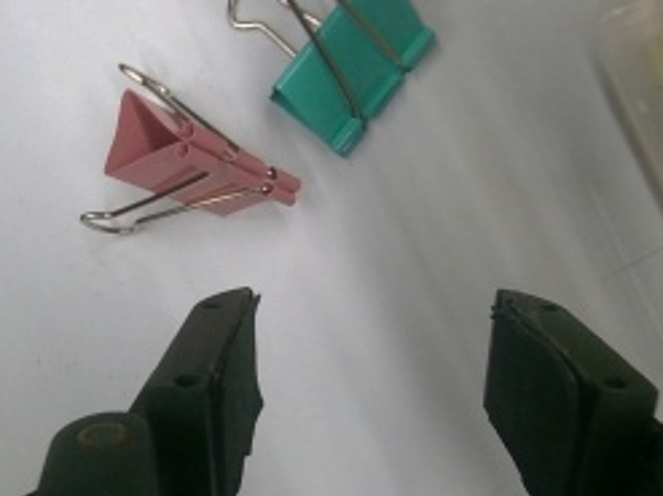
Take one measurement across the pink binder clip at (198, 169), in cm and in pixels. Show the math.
Actual span: about 4.6 cm
Edge pixels: (112, 148), (294, 193)
Span in the image = sqrt((294 - 112)^2 + (193 - 148)^2) = 187 px
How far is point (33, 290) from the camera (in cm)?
17.3
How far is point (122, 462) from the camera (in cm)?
6.6
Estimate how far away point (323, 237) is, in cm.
17.0
